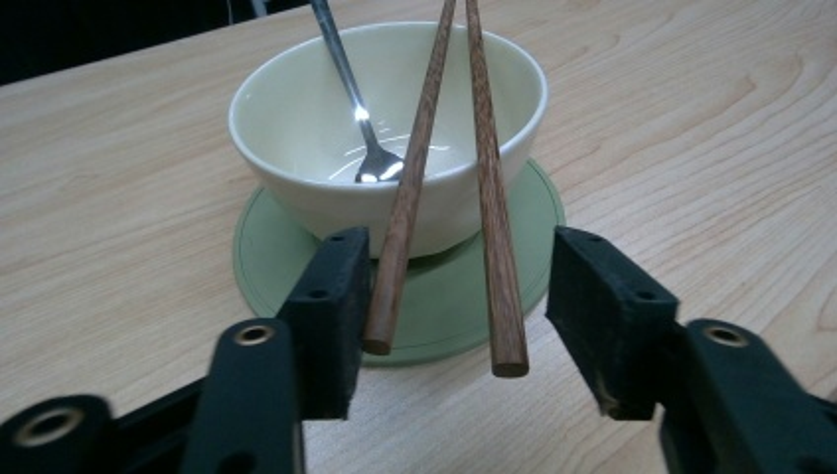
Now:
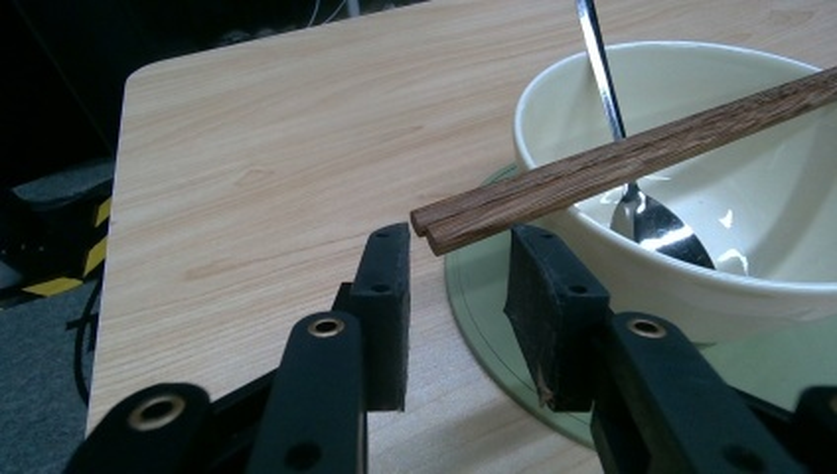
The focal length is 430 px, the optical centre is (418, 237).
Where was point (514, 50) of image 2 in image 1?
hidden
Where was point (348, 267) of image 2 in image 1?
[152, 247]
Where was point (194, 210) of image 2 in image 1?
[13, 216]
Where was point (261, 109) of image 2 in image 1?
[98, 122]
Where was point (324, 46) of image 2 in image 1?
[170, 61]
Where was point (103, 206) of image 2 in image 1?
hidden
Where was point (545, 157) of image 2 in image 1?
[305, 129]
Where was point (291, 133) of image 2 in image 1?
[122, 140]
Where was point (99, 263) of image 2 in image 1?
hidden
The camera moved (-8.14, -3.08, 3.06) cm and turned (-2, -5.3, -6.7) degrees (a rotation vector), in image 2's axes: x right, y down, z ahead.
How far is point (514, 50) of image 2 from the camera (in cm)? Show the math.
In image 1: hidden, so can't triangulate
Estimated depth ≈ 31.8 cm
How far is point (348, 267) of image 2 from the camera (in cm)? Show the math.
In image 1: (152, 247)
Lens distortion: small
With the camera's turn undone = (152, 247) rotated by (2, 5.3, 6.7) degrees = (205, 205)
Parallax in x = 205 - 348 = -143 px
Pixels from centre = 205 - 418 = -213 px
Depth = (focal length * move right - pixels from centre * move ahead) / parallax = (430 * (-8.14) - (-213) * 3.06) / (-143) = (-3500.2 - (-651.78)) / (-143) = -2848.42 / (-143) = 19.9 cm
